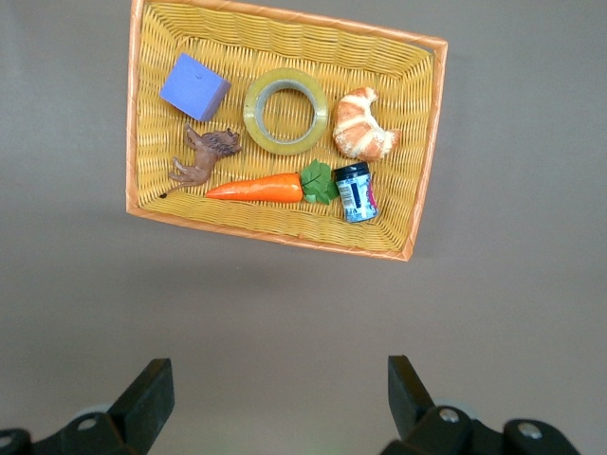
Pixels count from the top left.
1. Estimate the distance between the camera and the spot at pixel [400, 53].
[1] 275 mm
[2] 461 mm
2
2. how far away is the spot at pixel [204, 45] from the spot at pixel [48, 328]
[1] 1100 mm
[2] 105 mm
[3] 503 mm
[4] 230 mm
3
3. Let me know the depth of the spot at pixel [73, 168].
[1] 542 mm
[2] 257 mm
[3] 373 mm
[4] 787 mm
1
4. Range to the spot at pixel [204, 45]?
[1] 769 mm
[2] 502 mm
2
5. Could you check if the spot at pixel [539, 377] is closer to the camera than 400 mm?
[1] No
[2] Yes
1
6. is the camera less than 400 mm away from the spot at pixel [48, 328]
[1] Yes
[2] No
2
7. Not the pixel distance, the real one: how far is the spot at pixel [539, 377] from the spot at pixel [400, 53]?
[1] 540 mm
[2] 1779 mm
[3] 3230 mm
[4] 980 mm
1
8. How far apart are the spot at pixel [587, 335] and the spot at pixel [73, 168] in real space, point to point?
[1] 493 mm
[2] 828 mm
2
